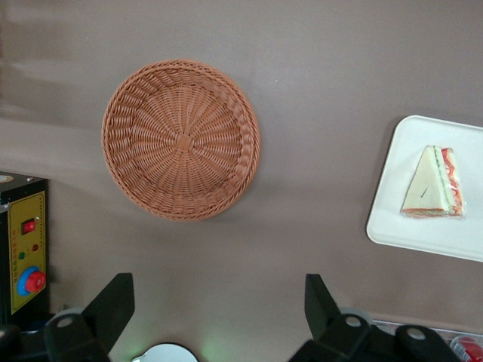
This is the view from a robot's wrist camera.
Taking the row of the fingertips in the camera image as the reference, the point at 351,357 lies below it.
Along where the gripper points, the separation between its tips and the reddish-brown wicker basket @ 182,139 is 43 cm.
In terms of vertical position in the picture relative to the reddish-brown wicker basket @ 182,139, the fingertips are further down.
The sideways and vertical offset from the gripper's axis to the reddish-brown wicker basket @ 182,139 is 11 cm to the left and 7 cm up.
